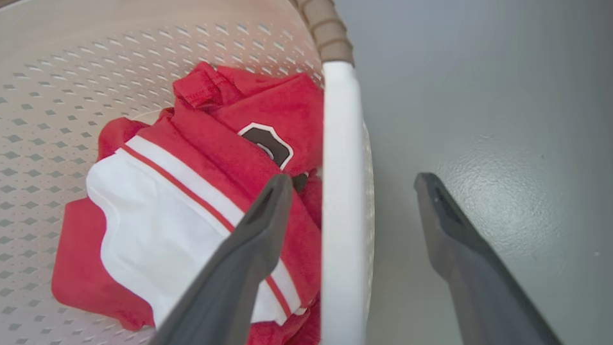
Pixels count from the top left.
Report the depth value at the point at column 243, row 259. Depth: 0.075 m.
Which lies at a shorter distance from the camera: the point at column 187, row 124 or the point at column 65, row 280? the point at column 187, row 124
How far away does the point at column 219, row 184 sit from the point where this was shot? Its depth is about 0.169 m.
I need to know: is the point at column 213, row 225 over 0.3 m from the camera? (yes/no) No
